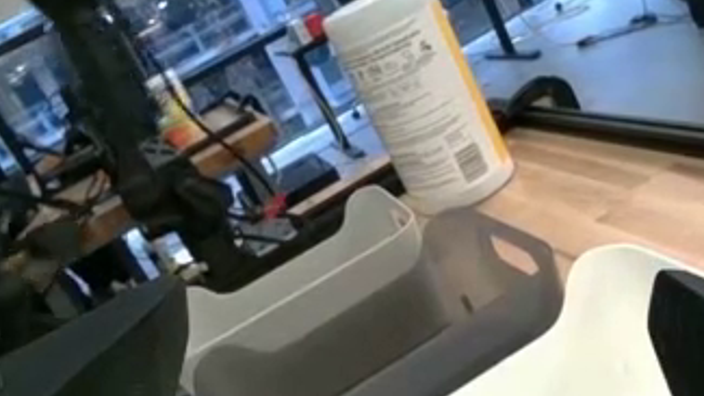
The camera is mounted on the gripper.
Tell me the distance from the camera to the point at x=637, y=18. Roughly is fine.
390 centimeters.
Tell me the distance from the camera to the point at x=683, y=189. Roughly is fine.
50 centimeters.
Tell me the distance from the camera to the point at x=230, y=53. Roughly is fine.
371 centimeters.
Tell me the distance from the camera to the point at x=458, y=230. Roughly is fine.
45 centimeters.
Tell me the distance from the camera to the point at x=174, y=317. Roughly is fine.
10 centimeters.
